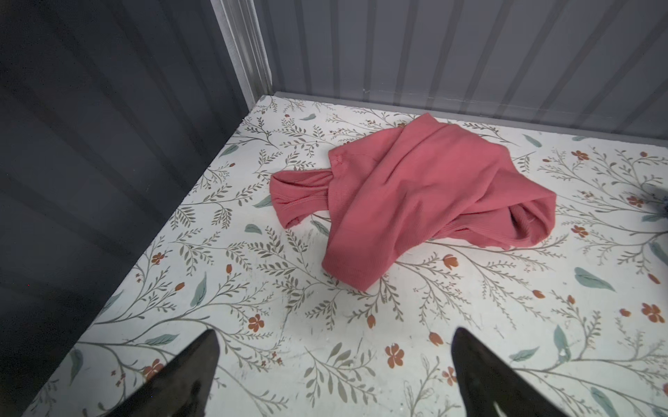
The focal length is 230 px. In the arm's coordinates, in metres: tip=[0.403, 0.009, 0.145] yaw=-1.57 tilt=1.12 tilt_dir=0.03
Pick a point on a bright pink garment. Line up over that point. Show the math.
Bright pink garment: pixel (421, 181)
Spot straight below the gripper: (338, 372)
Gap right in the image ~ 0.091 m
Gap up in the image ~ 0.156 m
Image right, in the arm's axes = (cos(yaw), sin(yaw)) = (cos(-1.57), sin(-1.57)) = (0.001, -1.000)
Image up, in the arm's axes = (-sin(yaw), cos(yaw)) = (1.000, 0.001)
Move = gap right * image right + gap up * image up = 0.091 * (0.001, -1.000) + 0.156 * (1.000, 0.001) = (0.156, -0.091) m
New position = tip + move = (0.403, 0.009) + (0.156, -0.091) = (0.559, -0.082) m
Distance to move = sqrt(0.156**2 + (-0.091)**2) = 0.181 m
Lined up before the move (within 0.02 m)? 0.181 >= 0.02, so no
